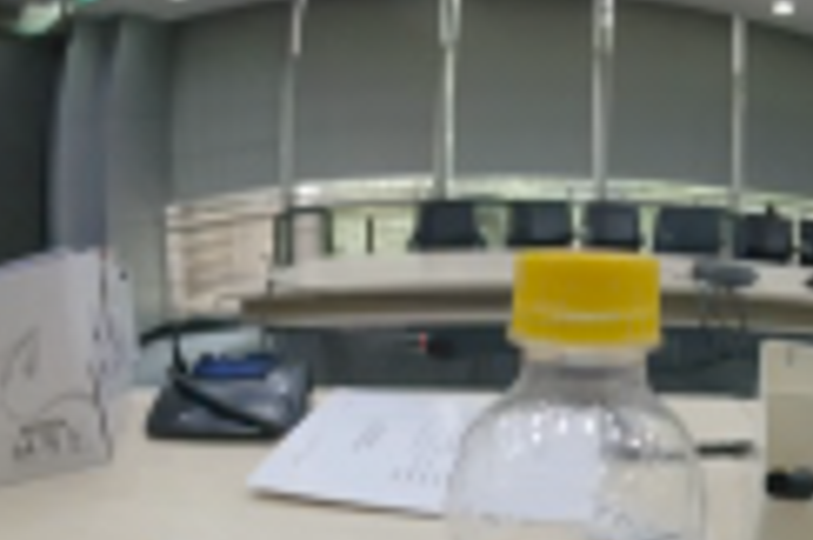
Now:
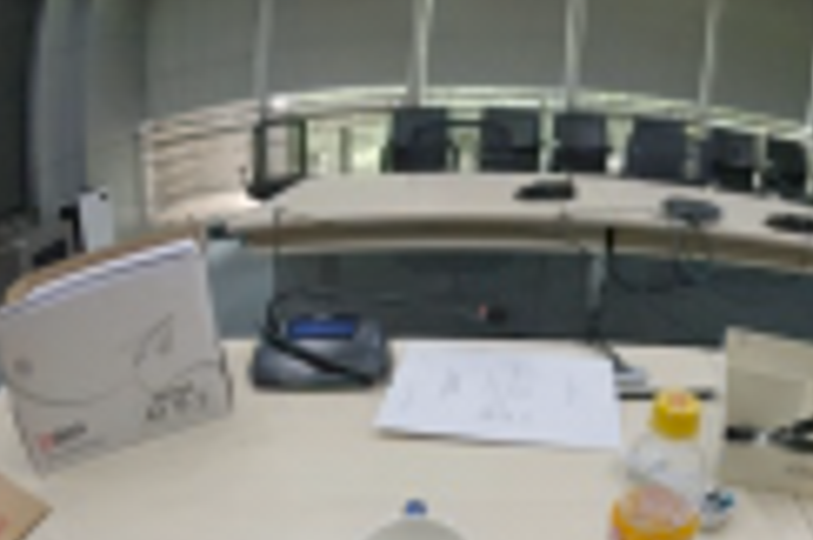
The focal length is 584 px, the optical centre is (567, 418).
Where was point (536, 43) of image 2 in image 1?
[563, 132]
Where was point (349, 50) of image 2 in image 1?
[374, 138]
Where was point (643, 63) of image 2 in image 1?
[671, 149]
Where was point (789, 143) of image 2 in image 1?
out of view
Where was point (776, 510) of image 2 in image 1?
out of view
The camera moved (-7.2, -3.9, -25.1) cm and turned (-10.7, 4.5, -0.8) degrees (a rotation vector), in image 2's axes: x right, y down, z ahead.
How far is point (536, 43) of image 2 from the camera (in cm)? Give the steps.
Same point in image 1: (563, 132)
Lens distortion: too large to triangulate
Depth: about 438.4 cm
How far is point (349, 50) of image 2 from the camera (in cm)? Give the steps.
Same point in image 1: (374, 138)
Lens distortion: too large to triangulate
Depth: about 396.5 cm
